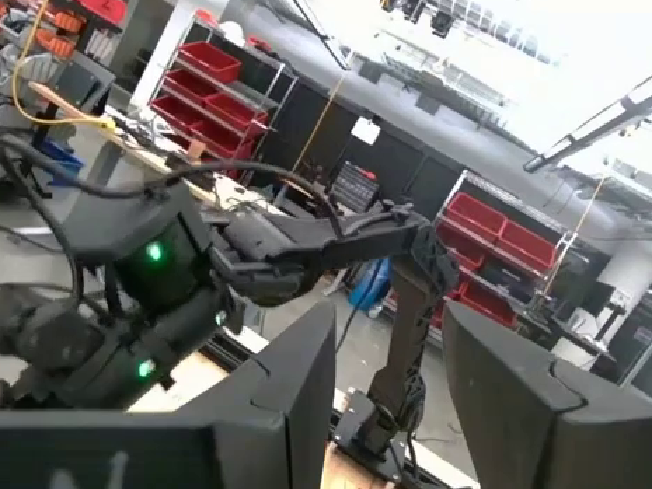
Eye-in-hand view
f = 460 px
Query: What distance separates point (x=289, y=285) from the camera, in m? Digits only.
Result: 0.35
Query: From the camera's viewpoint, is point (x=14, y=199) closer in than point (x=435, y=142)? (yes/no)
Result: yes
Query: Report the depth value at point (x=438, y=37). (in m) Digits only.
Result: 4.21
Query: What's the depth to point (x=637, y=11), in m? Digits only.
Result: 2.63
